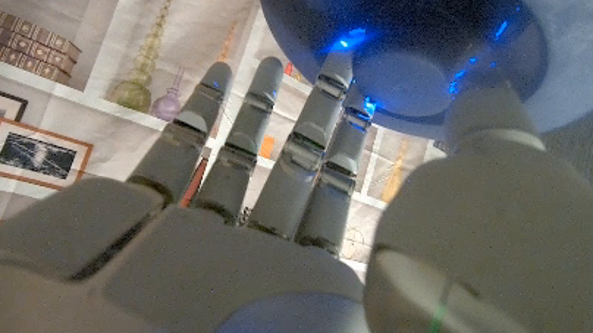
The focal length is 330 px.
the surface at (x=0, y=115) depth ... 0.439 m.
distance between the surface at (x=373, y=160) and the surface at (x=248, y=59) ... 0.351 m.
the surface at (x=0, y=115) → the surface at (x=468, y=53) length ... 0.568 m.
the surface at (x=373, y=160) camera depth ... 0.756 m.
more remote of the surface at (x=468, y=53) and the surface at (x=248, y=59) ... The surface at (x=248, y=59).
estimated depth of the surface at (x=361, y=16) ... 0.125 m.
